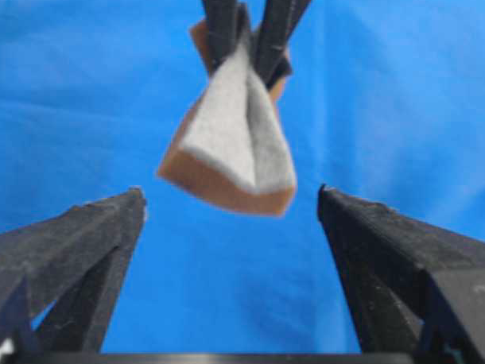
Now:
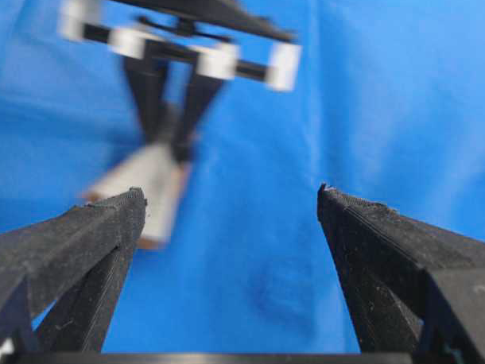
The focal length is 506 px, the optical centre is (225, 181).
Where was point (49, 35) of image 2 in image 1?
[48, 33]
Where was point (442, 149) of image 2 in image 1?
[452, 158]
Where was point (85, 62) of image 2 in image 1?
[85, 62]
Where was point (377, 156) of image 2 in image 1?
[385, 166]
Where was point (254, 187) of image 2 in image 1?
hidden
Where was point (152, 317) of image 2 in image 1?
[149, 333]
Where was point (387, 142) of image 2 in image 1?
[396, 151]
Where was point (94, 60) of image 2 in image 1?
[94, 60]
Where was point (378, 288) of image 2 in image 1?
on the gripper
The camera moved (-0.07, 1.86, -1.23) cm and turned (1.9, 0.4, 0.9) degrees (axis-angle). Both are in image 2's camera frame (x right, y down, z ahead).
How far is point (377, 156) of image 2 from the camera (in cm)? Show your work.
Same point in image 1: (385, 166)
Lens distortion: small
With the camera's turn undone = (385, 166) rotated by (-1.9, -0.4, -0.9) degrees = (381, 180)
Disparity in y = 180 - 156 = 24 px
Pixels from centre = 180 - 181 = -1 px
Depth = (focal length * move down - pixels from centre * move ahead) / disparity = (506 * 1.86 - (-1) * (-1.23)) / 24 = (941.16 - 1.23) / 24 = 939.93 / 24 = 39.2 cm
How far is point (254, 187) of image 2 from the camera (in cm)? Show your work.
Same point in image 1: hidden, so can't triangulate
Depth: about 37.7 cm
